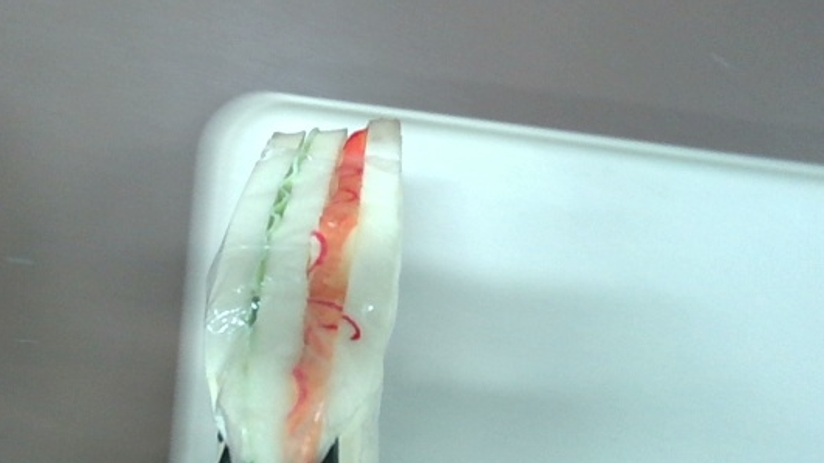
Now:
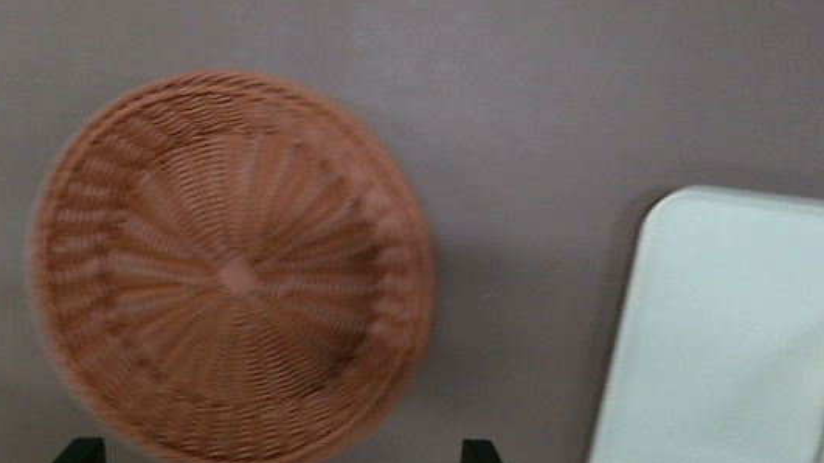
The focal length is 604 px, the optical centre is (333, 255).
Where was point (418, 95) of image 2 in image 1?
out of view
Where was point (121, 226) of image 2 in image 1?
out of view
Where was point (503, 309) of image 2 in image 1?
[44, 285]
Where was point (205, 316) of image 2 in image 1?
out of view
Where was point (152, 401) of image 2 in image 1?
out of view
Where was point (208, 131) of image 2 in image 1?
out of view
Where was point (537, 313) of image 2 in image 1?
[92, 288]
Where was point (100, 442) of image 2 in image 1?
on the gripper
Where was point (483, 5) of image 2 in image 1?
out of view
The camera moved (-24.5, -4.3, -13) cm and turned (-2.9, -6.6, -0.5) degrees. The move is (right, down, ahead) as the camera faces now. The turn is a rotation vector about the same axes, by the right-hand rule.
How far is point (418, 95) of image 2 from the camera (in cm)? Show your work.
In image 1: out of view, so can't triangulate
Estimated depth ~ 44.0 cm
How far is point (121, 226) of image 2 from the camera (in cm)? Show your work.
In image 1: out of view, so can't triangulate
Estimated depth ~ 47.6 cm
